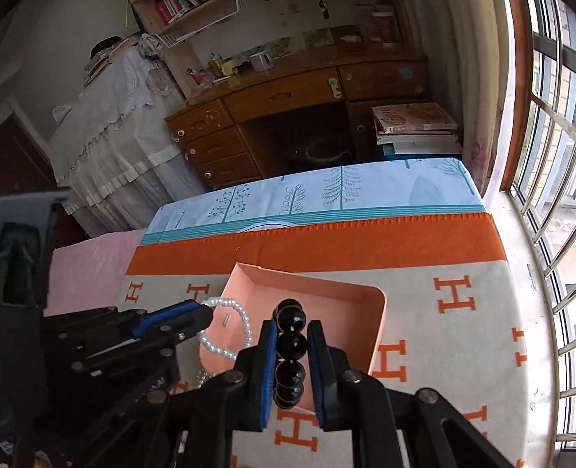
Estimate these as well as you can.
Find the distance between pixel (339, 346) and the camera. 23.7 cm
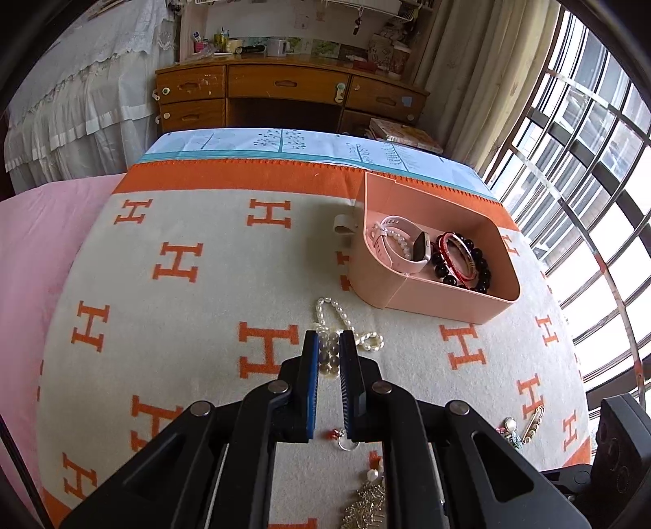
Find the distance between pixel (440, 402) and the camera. 16.8 cm
